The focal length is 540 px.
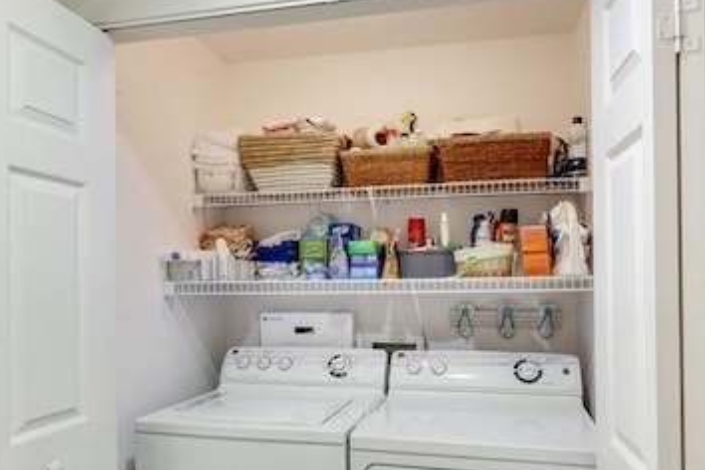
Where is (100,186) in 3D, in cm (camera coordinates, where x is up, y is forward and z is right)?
(13, 158, -71)

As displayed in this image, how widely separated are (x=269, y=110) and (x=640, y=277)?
202 centimetres

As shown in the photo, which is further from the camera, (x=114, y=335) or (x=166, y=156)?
(x=166, y=156)

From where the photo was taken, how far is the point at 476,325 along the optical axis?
2260 mm

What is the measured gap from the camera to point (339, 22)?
2.29 metres

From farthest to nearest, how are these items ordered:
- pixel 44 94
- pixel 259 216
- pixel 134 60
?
1. pixel 259 216
2. pixel 134 60
3. pixel 44 94

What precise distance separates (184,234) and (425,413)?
1229 millimetres

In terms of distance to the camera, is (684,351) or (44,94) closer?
(684,351)

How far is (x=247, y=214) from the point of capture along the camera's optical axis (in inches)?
101

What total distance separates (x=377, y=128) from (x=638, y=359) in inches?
63.7

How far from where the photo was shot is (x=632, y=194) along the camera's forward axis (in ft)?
3.43

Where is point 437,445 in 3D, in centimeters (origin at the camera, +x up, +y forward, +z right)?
(-62, 152, 25)

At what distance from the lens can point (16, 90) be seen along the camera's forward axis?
1.33 meters

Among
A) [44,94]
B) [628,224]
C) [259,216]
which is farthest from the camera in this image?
[259,216]

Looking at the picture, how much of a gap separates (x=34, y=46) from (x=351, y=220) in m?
1.36

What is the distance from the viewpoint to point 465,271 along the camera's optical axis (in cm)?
204

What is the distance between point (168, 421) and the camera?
5.81ft

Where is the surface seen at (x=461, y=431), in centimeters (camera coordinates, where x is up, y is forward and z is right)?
(-62, 162, 34)

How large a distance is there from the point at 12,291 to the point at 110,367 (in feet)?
1.30

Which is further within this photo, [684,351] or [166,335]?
[166,335]

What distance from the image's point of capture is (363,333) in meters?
2.37

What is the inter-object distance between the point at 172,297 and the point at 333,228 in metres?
0.71

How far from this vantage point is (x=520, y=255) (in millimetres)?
2007
